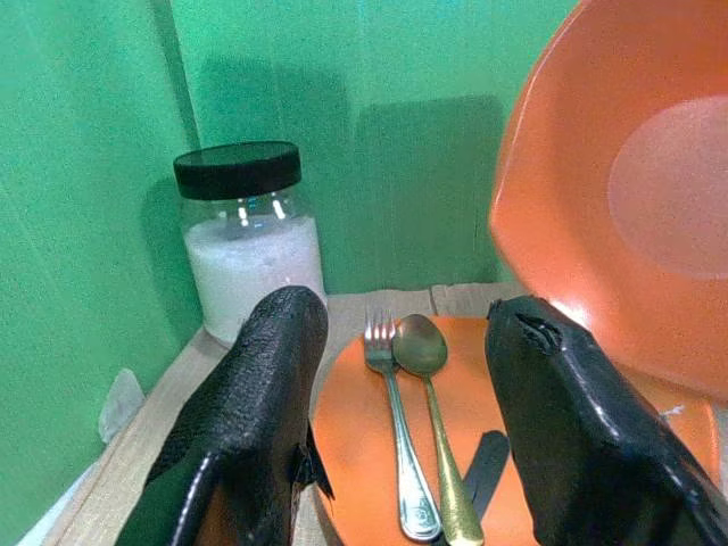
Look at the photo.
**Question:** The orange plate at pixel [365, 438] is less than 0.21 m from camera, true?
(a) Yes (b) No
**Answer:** b

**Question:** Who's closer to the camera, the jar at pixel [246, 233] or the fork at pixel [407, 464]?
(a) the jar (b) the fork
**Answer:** b

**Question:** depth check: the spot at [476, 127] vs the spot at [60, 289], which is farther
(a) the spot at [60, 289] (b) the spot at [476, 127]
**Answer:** b

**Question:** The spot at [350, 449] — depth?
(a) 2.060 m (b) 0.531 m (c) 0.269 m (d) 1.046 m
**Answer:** c

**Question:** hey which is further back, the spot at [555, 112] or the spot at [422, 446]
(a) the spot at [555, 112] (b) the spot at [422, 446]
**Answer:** b

